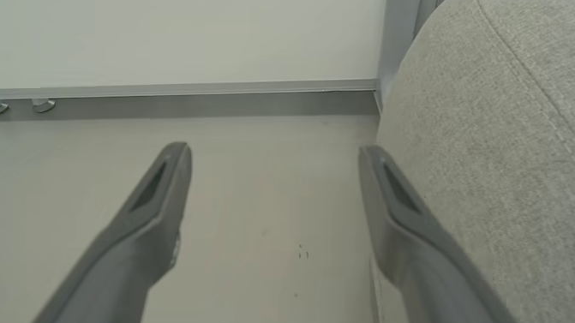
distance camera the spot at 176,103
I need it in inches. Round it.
28 inches.

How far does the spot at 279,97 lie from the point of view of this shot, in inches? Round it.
Estimated at 29 inches.

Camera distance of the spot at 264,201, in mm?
It's roughly 562 millimetres from the lens.

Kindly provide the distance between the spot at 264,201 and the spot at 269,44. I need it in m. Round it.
0.22 metres

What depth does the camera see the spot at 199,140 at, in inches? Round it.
26 inches from the camera.

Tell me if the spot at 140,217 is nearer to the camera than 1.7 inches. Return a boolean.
False

